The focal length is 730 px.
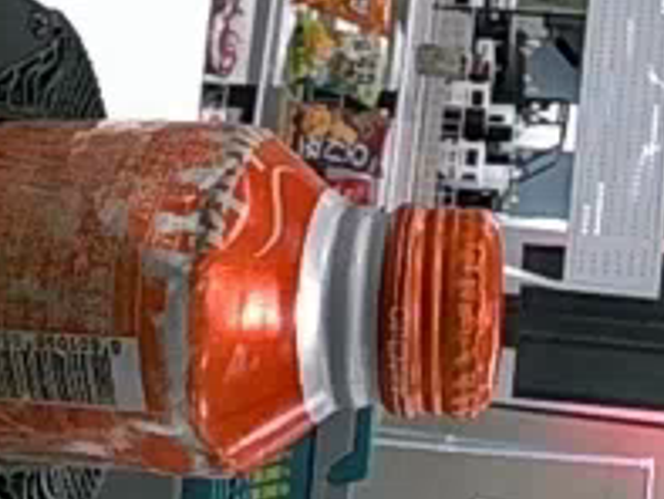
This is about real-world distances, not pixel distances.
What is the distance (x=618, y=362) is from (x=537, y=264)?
272 mm

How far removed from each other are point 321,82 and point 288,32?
12.5cm

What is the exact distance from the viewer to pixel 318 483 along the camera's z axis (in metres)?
0.52

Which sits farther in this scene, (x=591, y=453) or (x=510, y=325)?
(x=591, y=453)

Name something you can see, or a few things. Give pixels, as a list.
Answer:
- orange bottle (247, 305)

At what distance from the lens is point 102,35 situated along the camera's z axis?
0.61 m

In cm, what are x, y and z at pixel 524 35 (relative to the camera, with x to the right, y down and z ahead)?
(222.1, -245.8, 841.3)

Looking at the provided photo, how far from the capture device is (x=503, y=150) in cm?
806.0

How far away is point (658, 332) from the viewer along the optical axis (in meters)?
1.41

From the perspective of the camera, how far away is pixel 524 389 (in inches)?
61.82

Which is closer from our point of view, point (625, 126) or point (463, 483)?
point (625, 126)

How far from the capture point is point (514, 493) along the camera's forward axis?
7.112ft

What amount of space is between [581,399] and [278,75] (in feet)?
3.11

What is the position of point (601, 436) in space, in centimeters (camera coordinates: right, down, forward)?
(81.3, 56.4, 212.8)

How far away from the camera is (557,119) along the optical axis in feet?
26.84

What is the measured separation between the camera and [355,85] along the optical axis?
5.296 ft

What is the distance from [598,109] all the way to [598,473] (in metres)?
1.16

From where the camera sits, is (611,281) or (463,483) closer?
(611,281)
